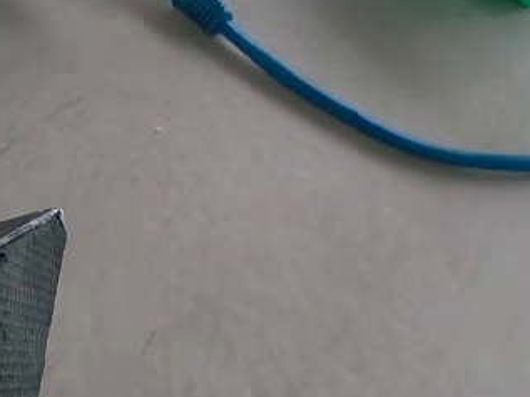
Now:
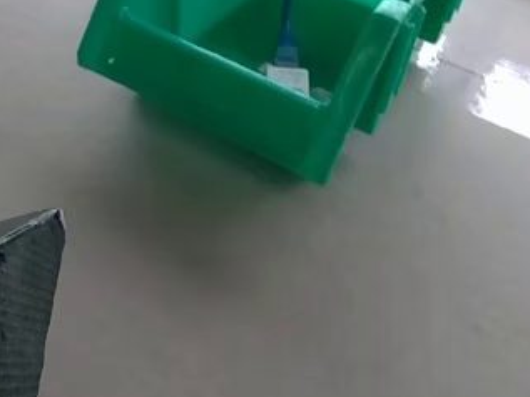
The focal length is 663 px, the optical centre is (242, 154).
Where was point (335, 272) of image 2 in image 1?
out of view
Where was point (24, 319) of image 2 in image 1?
on the gripper
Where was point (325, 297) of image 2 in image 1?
[524, 123]
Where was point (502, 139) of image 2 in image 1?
out of view
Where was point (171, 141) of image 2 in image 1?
out of view
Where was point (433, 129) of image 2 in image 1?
out of view
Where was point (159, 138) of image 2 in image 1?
out of view
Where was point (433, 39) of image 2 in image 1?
out of view
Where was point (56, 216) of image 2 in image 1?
on the gripper
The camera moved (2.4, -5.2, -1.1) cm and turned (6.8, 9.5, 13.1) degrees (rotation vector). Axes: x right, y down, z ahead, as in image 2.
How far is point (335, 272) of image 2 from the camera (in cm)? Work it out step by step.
Same point in image 1: out of view, so can't triangulate
Depth by eye ≈ 24.8 cm
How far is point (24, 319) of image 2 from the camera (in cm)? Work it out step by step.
Same point in image 1: it moves with the camera, so can't triangulate
Depth by eye ≈ 8.4 cm
